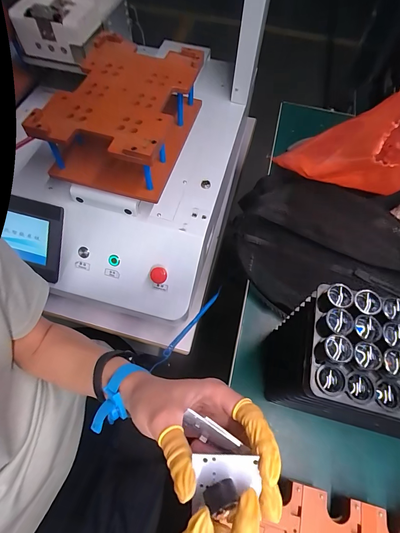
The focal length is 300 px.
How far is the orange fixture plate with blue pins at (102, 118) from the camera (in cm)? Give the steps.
Endpoints: (26, 117), (179, 156)
Physical size ≈ 27.2 cm
Apparent size = √((179 − 26)² + (156 − 117)²) = 158 px
Depth = focal length × physical size / apparent size = 300 × 27.2 / 158 = 51.6 cm
